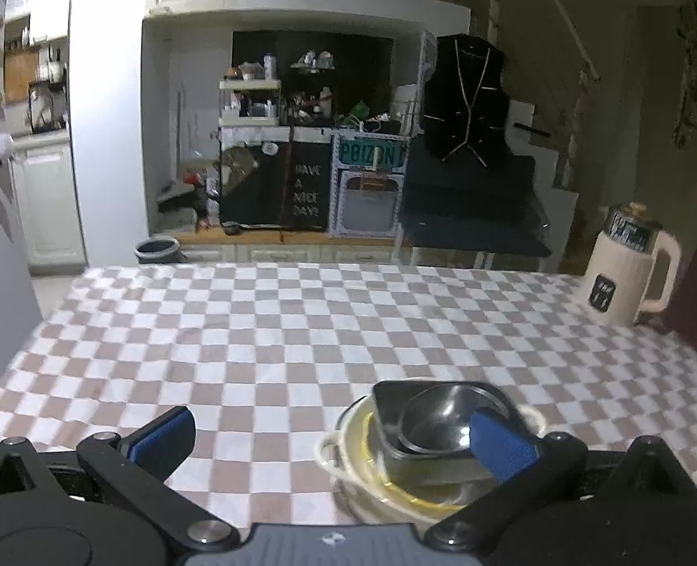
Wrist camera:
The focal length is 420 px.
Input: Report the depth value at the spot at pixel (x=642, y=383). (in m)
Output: 0.530 m
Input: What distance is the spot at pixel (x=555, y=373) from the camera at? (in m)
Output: 0.545 m
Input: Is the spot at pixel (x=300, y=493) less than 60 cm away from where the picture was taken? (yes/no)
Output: yes
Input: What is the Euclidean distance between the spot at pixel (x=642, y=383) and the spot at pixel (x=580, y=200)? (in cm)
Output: 251.4 cm
